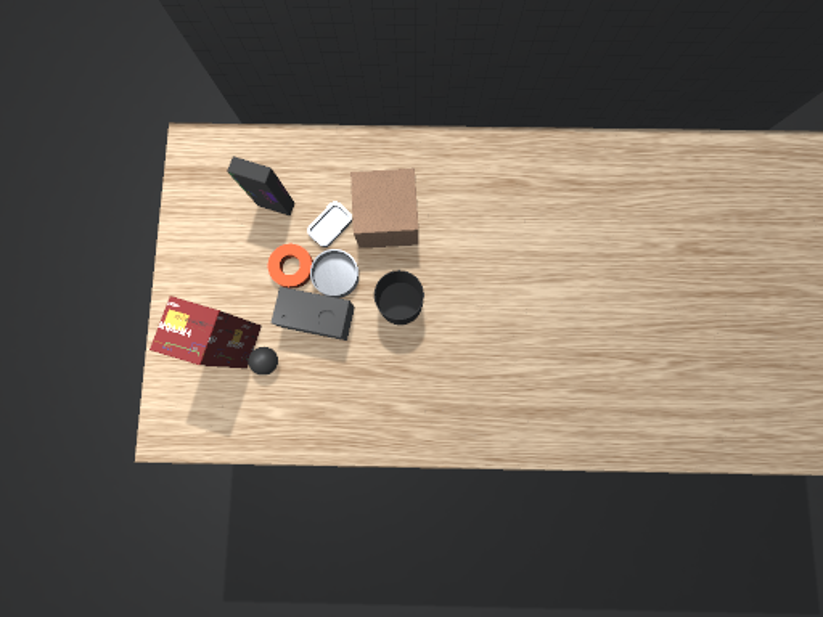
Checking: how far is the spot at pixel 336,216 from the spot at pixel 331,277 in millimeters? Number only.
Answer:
100
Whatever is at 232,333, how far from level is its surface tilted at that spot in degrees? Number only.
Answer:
90
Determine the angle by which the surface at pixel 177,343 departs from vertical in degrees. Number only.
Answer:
90
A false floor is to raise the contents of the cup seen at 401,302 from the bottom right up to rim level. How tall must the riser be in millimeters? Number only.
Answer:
73
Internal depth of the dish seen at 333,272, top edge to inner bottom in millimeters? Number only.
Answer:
18
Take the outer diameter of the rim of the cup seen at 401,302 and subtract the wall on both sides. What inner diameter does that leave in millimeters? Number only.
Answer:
67
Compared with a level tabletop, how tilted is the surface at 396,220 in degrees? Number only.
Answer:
0
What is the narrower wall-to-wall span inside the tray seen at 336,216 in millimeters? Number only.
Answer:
34
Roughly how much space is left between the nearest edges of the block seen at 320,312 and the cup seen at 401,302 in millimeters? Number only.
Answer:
36
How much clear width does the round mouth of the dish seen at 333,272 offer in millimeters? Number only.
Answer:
68
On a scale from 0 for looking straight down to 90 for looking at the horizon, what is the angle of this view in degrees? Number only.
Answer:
9
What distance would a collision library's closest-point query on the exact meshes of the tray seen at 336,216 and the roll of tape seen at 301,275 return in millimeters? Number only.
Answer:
21
